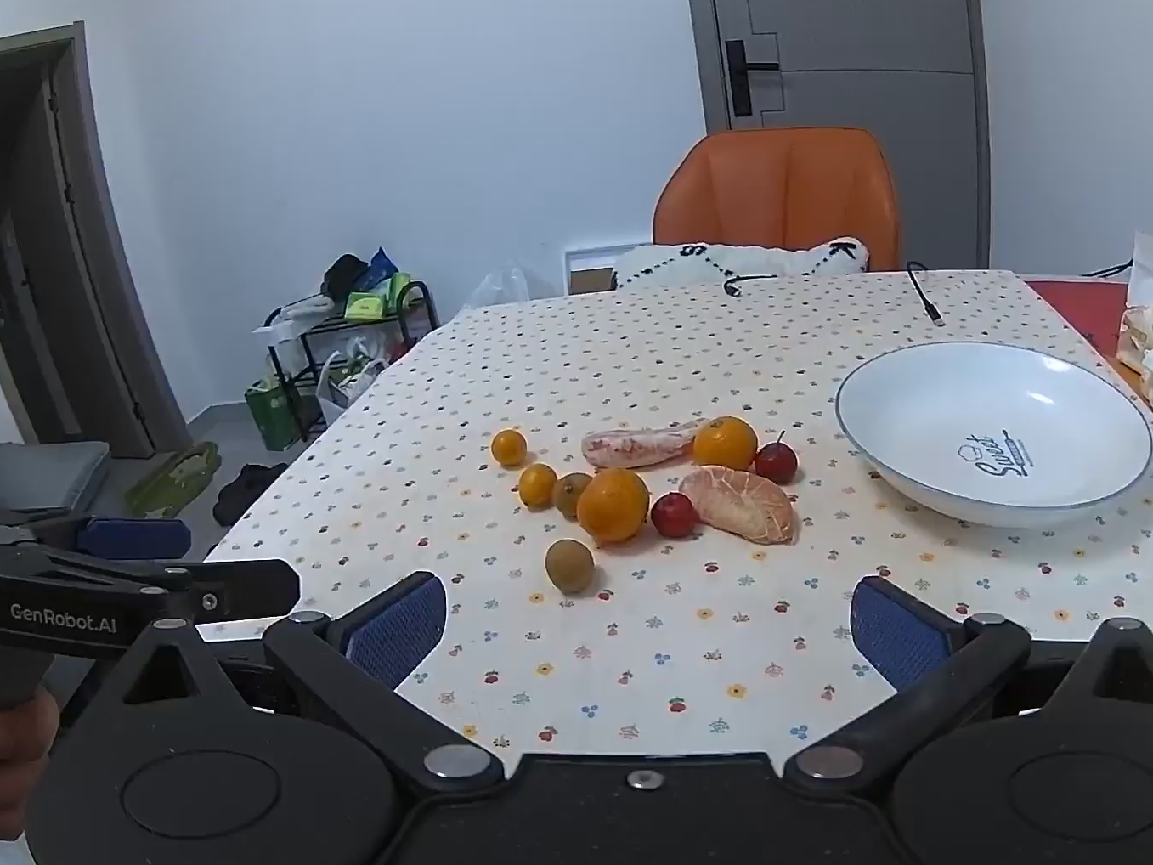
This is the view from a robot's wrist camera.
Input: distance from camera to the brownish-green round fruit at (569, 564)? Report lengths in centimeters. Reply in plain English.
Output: 31.9 cm or so.
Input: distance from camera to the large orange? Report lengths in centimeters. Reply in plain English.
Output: 33.9 cm or so.
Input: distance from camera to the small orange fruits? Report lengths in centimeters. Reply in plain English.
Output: 43.8 cm or so.
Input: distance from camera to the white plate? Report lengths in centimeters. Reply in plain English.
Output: 40.5 cm or so.
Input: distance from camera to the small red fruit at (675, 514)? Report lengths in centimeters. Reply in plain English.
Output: 34.7 cm or so.
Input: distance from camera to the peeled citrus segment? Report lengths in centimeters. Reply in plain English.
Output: 34.8 cm or so.
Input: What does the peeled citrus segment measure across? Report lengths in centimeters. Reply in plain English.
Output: I'd put it at 3.6 cm.
